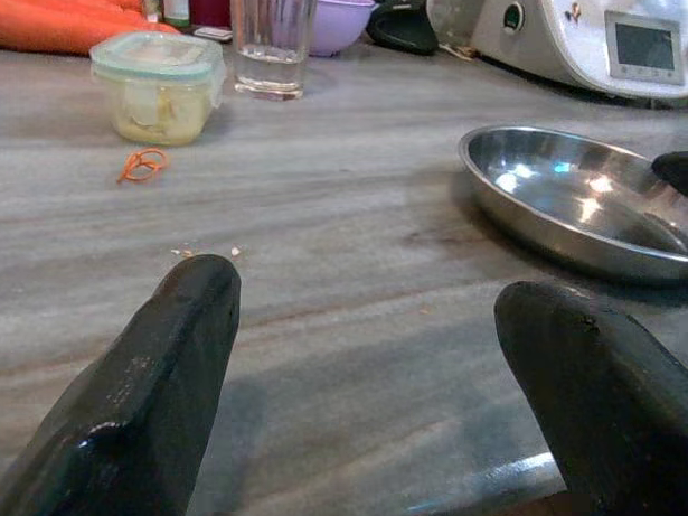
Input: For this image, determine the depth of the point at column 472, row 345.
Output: The depth at the point at column 472, row 345 is 160 mm.
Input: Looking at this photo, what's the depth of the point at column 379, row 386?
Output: From where the picture was taken, the point at column 379, row 386 is about 139 mm away.
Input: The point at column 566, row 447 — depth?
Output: The range from the camera to the point at column 566, row 447 is 78 mm.
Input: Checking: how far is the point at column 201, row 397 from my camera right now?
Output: From the look of it, the point at column 201, row 397 is 77 mm from the camera.
